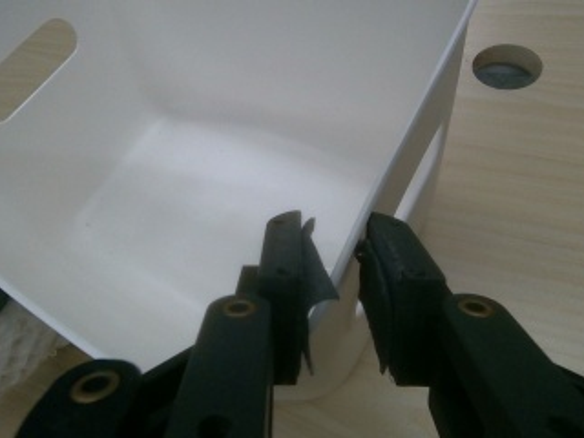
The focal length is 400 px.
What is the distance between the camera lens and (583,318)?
21.1 cm

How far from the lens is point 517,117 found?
0.278 metres

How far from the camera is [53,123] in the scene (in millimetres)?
276

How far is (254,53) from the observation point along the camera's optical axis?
0.269m

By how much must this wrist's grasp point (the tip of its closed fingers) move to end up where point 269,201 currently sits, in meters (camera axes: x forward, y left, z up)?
(0.165, 0.026, 0.019)

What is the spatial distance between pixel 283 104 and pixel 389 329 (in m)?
0.235

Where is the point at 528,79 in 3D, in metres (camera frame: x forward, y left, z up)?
(0.304, -0.184, 0.109)

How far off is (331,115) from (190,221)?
0.122 m

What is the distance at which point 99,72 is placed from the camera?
0.952 feet

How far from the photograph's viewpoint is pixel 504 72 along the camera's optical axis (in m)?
0.315

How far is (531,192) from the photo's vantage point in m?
0.250

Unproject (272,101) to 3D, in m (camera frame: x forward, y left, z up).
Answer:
(0.287, 0.014, 0.085)

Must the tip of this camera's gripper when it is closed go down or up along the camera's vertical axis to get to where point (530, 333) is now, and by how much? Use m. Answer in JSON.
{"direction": "down", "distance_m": 0.056}

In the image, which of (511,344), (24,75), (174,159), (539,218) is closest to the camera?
(511,344)

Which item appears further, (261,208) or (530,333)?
(261,208)

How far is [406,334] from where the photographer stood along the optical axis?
7.3cm

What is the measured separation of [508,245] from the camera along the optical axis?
0.237 meters

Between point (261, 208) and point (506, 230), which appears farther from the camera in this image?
point (261, 208)

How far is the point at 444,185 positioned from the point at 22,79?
43.6 cm

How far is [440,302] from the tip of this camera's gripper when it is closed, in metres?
0.045

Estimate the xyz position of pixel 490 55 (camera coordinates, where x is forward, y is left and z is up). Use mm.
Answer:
(316, -160, 132)

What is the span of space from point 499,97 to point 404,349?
0.277 metres

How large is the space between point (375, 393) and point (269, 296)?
0.167m

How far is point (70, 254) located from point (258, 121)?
0.538 feet

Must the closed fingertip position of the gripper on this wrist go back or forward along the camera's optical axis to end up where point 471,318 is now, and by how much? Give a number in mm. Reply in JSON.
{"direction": "back", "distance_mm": 48}

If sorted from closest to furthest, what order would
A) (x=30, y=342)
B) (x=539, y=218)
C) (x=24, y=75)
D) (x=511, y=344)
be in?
(x=511, y=344), (x=30, y=342), (x=539, y=218), (x=24, y=75)
